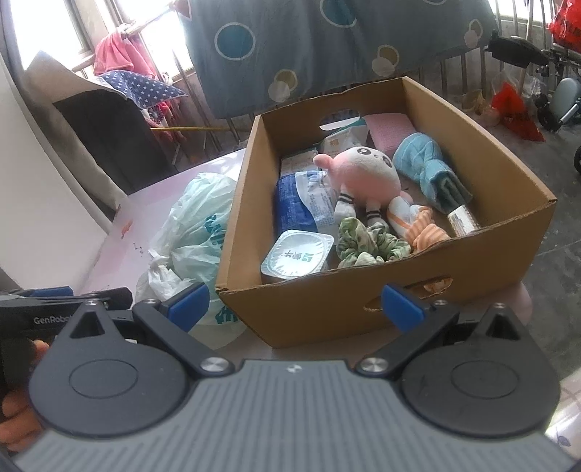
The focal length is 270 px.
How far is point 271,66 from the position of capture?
4.051 feet

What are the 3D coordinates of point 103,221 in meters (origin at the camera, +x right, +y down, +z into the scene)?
(-0.568, -0.037, 0.644)

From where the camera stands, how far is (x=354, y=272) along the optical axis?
20.5cm

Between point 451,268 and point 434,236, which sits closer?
point 451,268

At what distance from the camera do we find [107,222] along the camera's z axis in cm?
66.3

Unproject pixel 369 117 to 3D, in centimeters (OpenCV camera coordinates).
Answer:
(14.6, -23.5, 49.3)

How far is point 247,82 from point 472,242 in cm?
146.3

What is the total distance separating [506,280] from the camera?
0.237 meters

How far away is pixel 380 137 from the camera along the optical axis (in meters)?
0.460

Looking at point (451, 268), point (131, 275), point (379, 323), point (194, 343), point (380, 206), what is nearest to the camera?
point (194, 343)

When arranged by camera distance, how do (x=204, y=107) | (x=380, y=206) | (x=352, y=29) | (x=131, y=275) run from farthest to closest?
(x=204, y=107) > (x=352, y=29) > (x=131, y=275) > (x=380, y=206)

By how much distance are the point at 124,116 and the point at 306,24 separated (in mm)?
965

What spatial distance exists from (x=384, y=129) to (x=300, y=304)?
0.389 m

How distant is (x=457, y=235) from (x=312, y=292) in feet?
0.631

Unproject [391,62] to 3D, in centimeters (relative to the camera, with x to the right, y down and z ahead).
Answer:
(50.1, -89.8, 114.5)

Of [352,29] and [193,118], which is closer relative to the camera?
[352,29]

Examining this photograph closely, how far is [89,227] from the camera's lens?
591 millimetres

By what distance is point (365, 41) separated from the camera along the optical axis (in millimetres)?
1085

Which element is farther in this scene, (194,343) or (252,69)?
(252,69)

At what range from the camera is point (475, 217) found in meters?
0.319

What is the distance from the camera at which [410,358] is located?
61mm

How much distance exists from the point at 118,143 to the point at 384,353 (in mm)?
1055

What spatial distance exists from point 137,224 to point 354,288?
638 mm
